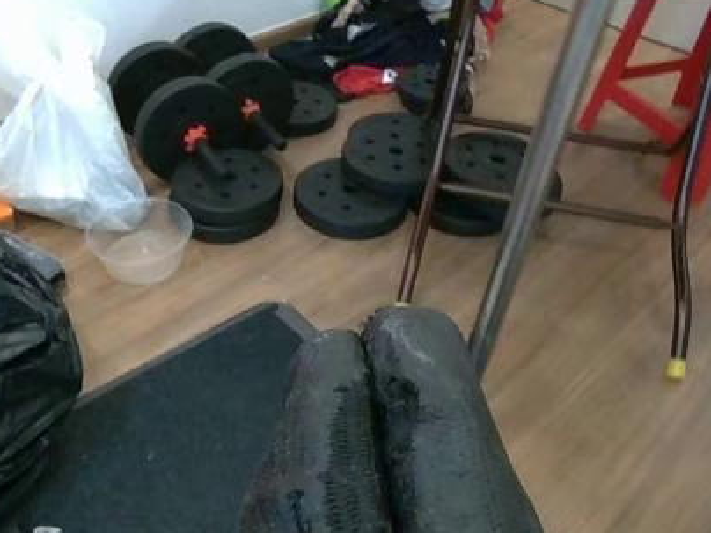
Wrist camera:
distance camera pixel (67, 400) about 82.0cm
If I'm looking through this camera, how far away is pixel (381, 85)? about 160.9cm
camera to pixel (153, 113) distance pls about 118.3cm
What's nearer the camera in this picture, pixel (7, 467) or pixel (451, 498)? pixel (451, 498)
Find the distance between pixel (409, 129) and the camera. about 138.9cm
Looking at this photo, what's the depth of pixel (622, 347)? about 113.7cm
